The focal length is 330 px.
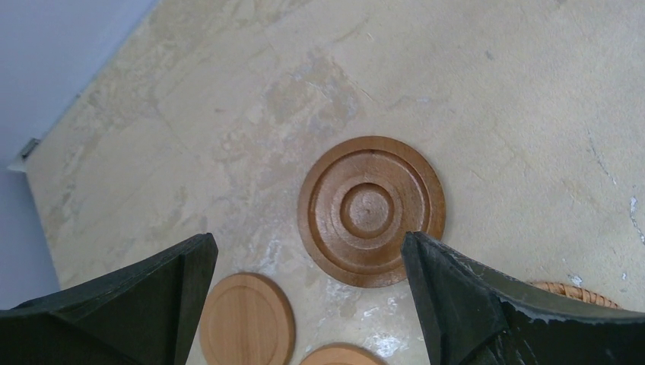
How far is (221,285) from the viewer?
0.910ft

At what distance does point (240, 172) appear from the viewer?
0.297m

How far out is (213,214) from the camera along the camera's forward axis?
30.1 centimetres

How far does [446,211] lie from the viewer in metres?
0.224

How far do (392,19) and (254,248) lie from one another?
22.1cm

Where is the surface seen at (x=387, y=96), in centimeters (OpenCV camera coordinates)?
(4.7, -7.0, 25.4)

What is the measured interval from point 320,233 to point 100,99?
1.130ft

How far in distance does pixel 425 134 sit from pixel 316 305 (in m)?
0.152

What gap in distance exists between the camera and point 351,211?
9.73 inches

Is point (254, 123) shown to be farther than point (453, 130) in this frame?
Yes

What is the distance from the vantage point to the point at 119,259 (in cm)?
34.0

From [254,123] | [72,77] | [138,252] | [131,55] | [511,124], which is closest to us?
[511,124]

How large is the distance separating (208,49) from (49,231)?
297 millimetres

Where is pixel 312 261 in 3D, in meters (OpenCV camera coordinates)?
(-0.012, 0.059, 0.257)

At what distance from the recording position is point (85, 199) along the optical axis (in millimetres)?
379

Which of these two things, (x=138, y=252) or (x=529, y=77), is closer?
(x=529, y=77)

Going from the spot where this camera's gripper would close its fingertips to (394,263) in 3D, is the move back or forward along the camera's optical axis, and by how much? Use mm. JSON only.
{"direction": "forward", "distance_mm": 77}

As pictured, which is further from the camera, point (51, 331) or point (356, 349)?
point (356, 349)

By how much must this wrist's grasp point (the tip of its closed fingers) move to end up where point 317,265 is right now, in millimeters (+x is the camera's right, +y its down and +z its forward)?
(0, 37, 106)

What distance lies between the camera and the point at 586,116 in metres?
0.201

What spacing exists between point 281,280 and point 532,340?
221 millimetres

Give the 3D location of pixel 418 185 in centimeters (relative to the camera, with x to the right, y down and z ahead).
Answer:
(6.3, 0.0, 22.7)

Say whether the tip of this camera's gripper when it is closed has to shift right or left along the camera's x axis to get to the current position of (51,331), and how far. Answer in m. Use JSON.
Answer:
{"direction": "left", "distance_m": 0.044}

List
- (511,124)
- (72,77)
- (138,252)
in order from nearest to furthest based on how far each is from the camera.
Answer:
(511,124) → (138,252) → (72,77)

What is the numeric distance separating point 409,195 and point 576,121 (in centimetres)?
11.3

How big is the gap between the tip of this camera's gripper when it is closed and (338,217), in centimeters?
9.9

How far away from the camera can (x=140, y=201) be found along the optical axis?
1.121ft
